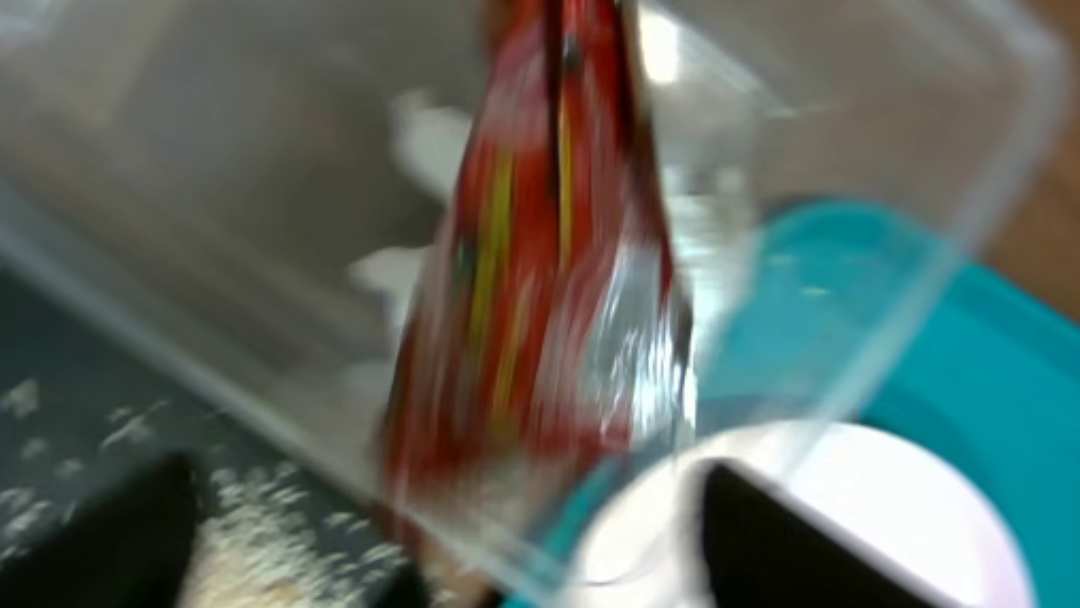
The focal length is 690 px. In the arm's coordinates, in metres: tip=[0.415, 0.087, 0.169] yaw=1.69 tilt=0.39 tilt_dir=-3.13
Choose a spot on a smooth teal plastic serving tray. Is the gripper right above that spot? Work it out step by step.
Smooth teal plastic serving tray: pixel (1006, 392)
Where the gripper would land: (430, 296)
Offset right in the image ~ 0.238 m
Offset up in the image ~ -0.039 m
Image right, in the arm's axes = (cos(yaw), sin(yaw)) = (cos(1.69), sin(1.69)) = (-0.119, 0.993)
Image up, in the arm's axes = (-sin(yaw), cos(yaw)) = (-0.993, -0.119)
Move = offset right * image right + offset up * image up = 0.238 * (-0.119, 0.993) + (-0.039) * (-0.993, -0.119) = (0.010, 0.241) m
Target = tip + move = (0.415, 0.087) + (0.010, 0.241) = (0.425, 0.328) m
Length of the move = sqrt(0.010**2 + 0.241**2) = 0.241 m
Lined up (within 0.02 m)? 0.241 >= 0.02, so no
